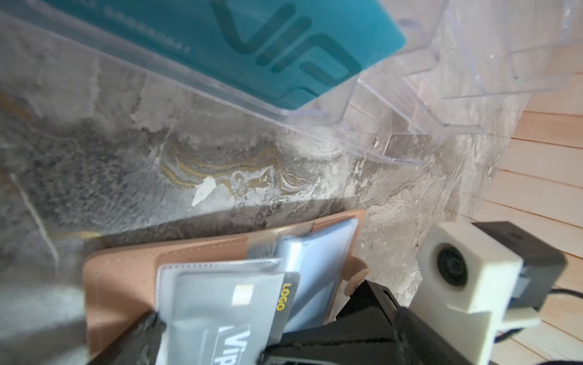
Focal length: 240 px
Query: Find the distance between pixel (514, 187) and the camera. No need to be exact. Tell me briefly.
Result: Maybe 54 cm.
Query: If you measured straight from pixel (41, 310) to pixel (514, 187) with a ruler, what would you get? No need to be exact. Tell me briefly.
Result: 73 cm or so.
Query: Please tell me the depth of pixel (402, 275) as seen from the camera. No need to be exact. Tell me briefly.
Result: 31 cm or so.
